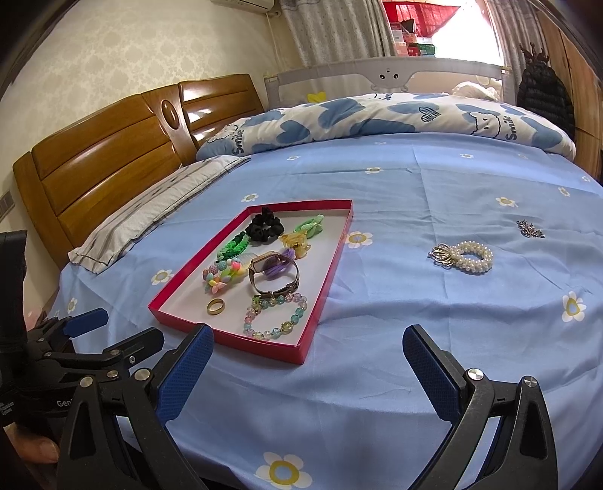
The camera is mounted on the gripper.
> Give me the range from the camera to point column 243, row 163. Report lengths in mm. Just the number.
889
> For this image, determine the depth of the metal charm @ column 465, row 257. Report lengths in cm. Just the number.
24.3
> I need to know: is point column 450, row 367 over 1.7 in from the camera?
yes
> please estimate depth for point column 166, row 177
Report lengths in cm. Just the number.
95.7
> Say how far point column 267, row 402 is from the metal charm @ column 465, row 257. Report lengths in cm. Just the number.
27.3
